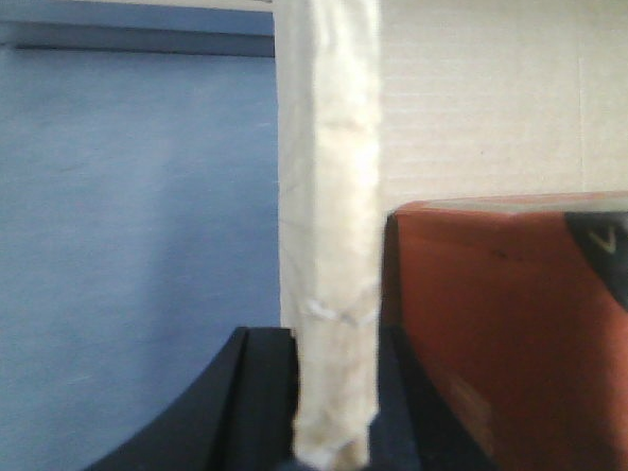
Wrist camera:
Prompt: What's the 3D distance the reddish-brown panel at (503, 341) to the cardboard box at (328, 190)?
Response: about 0.083 metres

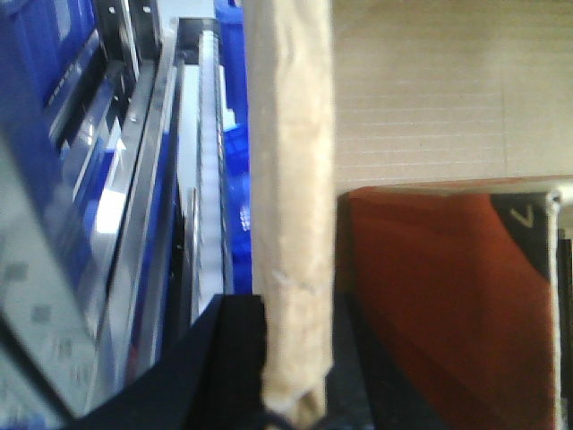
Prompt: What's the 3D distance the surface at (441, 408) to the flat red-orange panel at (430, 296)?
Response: about 0.045 metres

